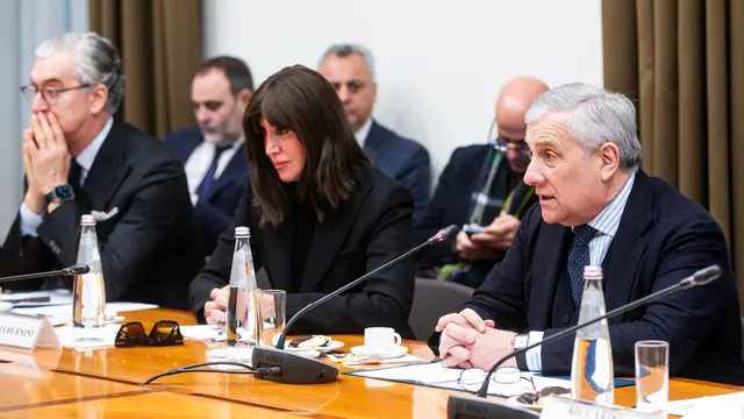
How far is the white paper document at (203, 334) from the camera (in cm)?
595.8
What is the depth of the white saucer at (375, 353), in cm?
523.7
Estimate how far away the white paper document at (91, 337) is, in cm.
570.8
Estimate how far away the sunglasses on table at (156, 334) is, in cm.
558.7
